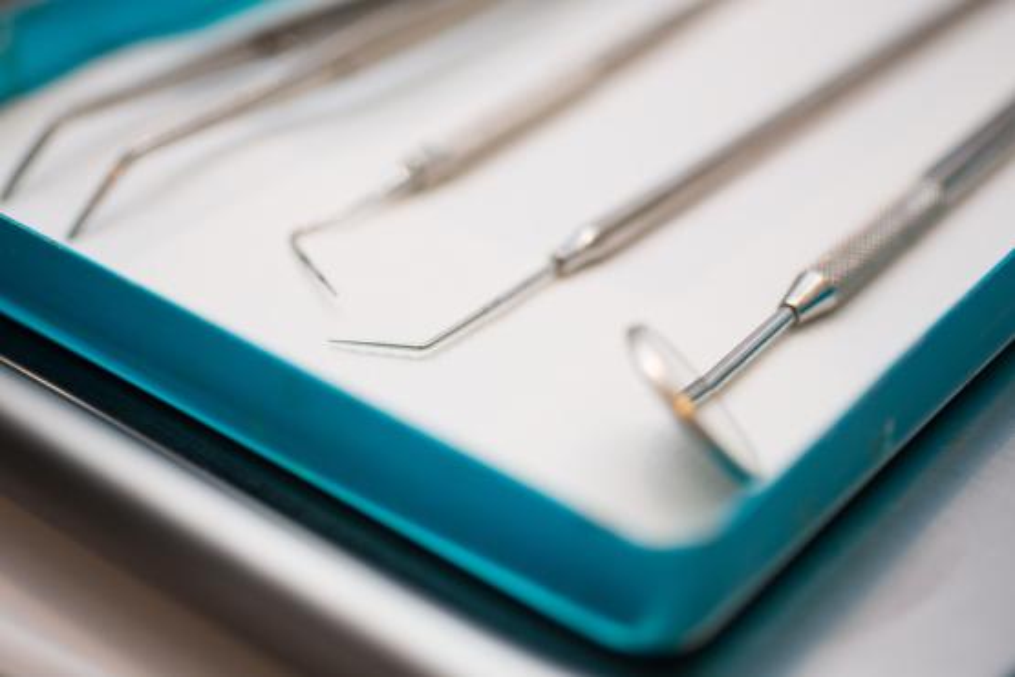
How long is the sharp hooked tip @ (x=309, y=260), as best you can tell (cm)? Reply in plain English.
=> The real-world length of the sharp hooked tip @ (x=309, y=260) comes to approximately 1.1 centimeters.
the knurled handle grip @ (x=880, y=240), width
Give it in cm. Reply in plain English.
=> Width-wise, the knurled handle grip @ (x=880, y=240) comes in at 0.6 centimeters.
What width must the gripper clear to close on the curved metal tip @ (x=454, y=328) (cm)? Reply in plain English.
=> The curved metal tip @ (x=454, y=328) has a width of 0.2 centimeters.
Work out how long the round mirror head @ (x=686, y=408) is. Give it in cm. Reply in plain English.
=> The overall length of the round mirror head @ (x=686, y=408) works out to 2.2 centimeters.
